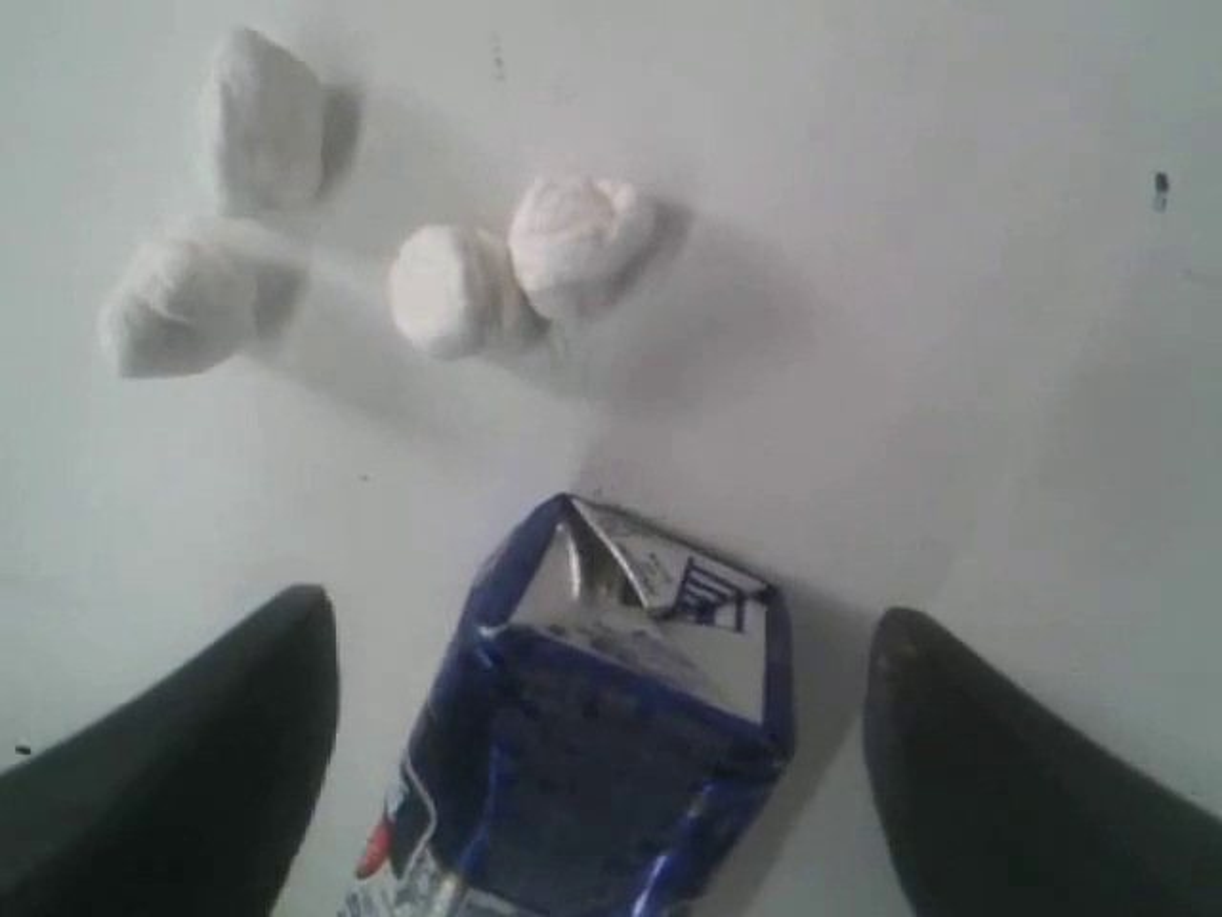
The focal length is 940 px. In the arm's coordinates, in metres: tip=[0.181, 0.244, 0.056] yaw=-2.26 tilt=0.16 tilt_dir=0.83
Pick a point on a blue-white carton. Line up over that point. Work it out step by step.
Blue-white carton: at (611, 747)
Spot straight below the gripper: (604, 668)
Offset right in the picture ≈ 0.002 m
Offset up in the picture ≈ -0.007 m
Picture right, in the arm's axes = (cos(yaw), sin(yaw)) = (cos(-2.26), sin(-2.26)) = (-0.636, -0.772)
Picture up, in the arm's axes = (-sin(yaw), cos(yaw)) = (0.772, -0.636)
Move = offset right · picture right + offset up · picture up = 0.002 · (-0.636, -0.772) + (-0.007) · (0.772, -0.636) = (-0.007, 0.003) m
Target = tip + move = (0.181, 0.244) + (-0.007, 0.003) = (0.174, 0.247) m
Distance to move = √((-0.007)² + 0.003²) = 0.008 m
Lined up to begin with (within 0.02 m)? 0.008 < 0.02, so yes
